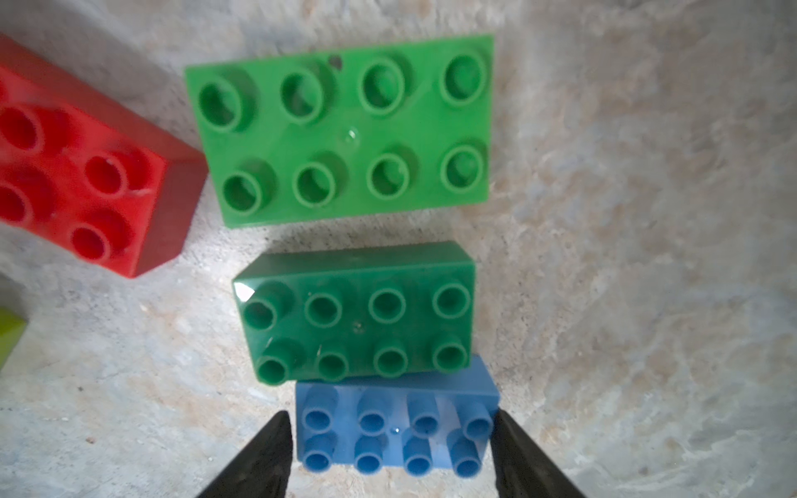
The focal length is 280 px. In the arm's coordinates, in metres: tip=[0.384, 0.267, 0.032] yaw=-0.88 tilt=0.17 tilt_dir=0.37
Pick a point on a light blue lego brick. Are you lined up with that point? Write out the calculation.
Light blue lego brick: pixel (416, 421)
Going straight down, the gripper lands at: (389, 421)
Offset right in the picture ≈ 0.008 m
Offset up in the picture ≈ 0.011 m
Picture right, in the arm's axes = (cos(yaw), sin(yaw)) = (cos(-0.88), sin(-0.88)) = (0.637, -0.771)
Picture up, in the arm's axes = (-sin(yaw), cos(yaw)) = (0.771, 0.637)
Move = offset right * picture right + offset up * picture up = 0.008 * (0.637, -0.771) + 0.011 * (0.771, 0.637) = (0.014, 0.001) m
Goal = tip + move = (0.384, 0.267) + (0.014, 0.001) = (0.398, 0.268) m
Distance to move = sqrt(0.014^2 + 0.001^2) = 0.014 m
Lined up (within 0.02 m)? 0.014 < 0.02, so yes
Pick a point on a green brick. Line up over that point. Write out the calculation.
Green brick: pixel (355, 312)
Going straight down, the gripper lands at: (389, 421)
Offset right in the picture ≈ -0.010 m
Offset up in the picture ≈ 0.042 m
Picture right, in the arm's axes = (cos(yaw), sin(yaw)) = (cos(-0.88), sin(-0.88)) = (0.637, -0.771)
Picture up, in the arm's axes = (-sin(yaw), cos(yaw)) = (0.771, 0.637)
Move = offset right * picture right + offset up * picture up = -0.010 * (0.637, -0.771) + 0.042 * (0.771, 0.637) = (0.026, 0.034) m
Goal = tip + move = (0.384, 0.267) + (0.026, 0.034) = (0.410, 0.301) m
Distance to move = sqrt(0.026^2 + 0.034^2) = 0.043 m
Lined up before moving (within 0.02 m)? 0.043 >= 0.02, so no
